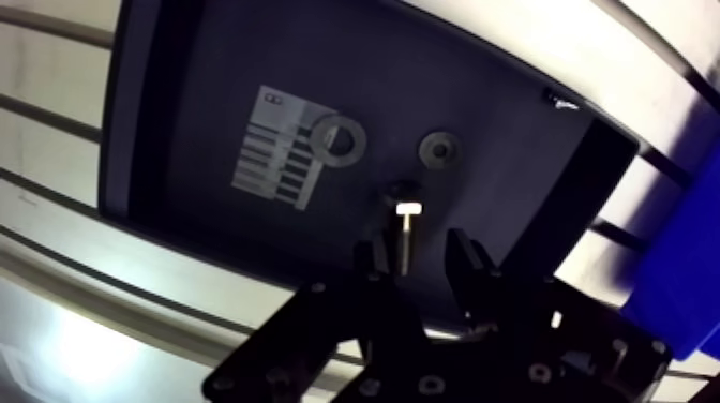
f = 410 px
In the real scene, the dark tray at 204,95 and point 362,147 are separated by seventy millimetres, point to point.
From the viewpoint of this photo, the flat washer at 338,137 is one hundred sixty-nine millimetres away.
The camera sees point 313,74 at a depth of one hundred fifty-six millimetres.
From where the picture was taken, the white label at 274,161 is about one hundred seventy-six millimetres away.
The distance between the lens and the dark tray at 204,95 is one hundred sixty-one millimetres.
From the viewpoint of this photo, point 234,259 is one hundred eighty-one millimetres away.
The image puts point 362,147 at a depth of one hundred sixty-nine millimetres.
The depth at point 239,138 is one hundred seventy-one millimetres.
